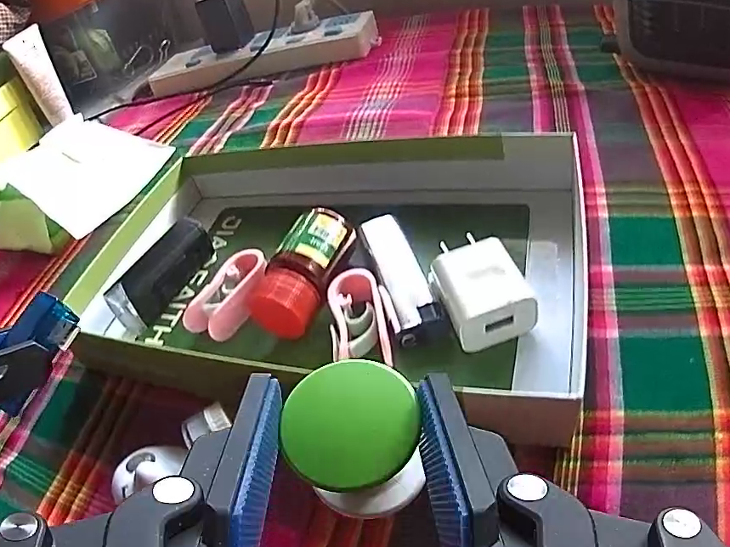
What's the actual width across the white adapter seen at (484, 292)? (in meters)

Looks like 0.033 meters.

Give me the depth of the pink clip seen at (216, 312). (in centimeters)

23.6 centimeters.

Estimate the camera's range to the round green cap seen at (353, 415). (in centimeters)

That's 11.4 centimeters.

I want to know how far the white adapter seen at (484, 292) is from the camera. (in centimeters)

Somewhere near 19.9 centimeters.

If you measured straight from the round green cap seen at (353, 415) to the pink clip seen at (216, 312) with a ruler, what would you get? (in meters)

Just about 0.137 meters.

